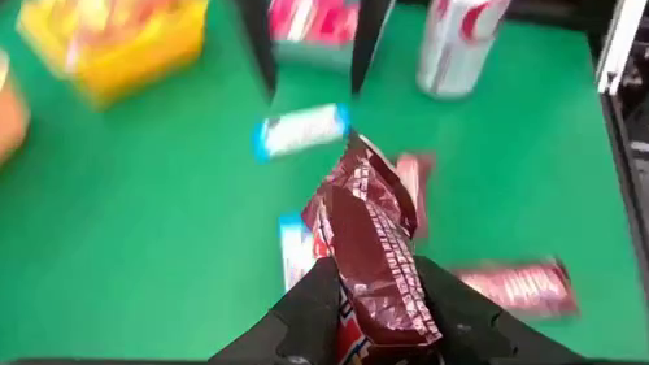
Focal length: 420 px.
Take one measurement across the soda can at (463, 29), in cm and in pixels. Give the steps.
Physical size ~ 6.3 cm
Edge pixels: (427, 20), (493, 38)
Apparent size = sqrt((493 - 427)**2 + (38 - 20)**2) = 68 px
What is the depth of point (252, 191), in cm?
36.9
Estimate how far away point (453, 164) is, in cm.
39.1
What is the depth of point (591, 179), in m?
0.384
